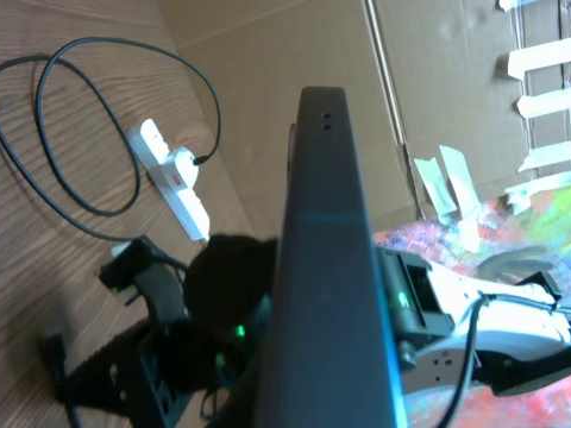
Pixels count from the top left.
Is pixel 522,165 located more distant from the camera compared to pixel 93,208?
Yes.
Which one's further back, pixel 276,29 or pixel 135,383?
pixel 276,29
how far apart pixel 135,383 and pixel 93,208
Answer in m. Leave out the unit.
0.218
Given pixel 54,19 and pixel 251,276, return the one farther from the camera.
pixel 54,19
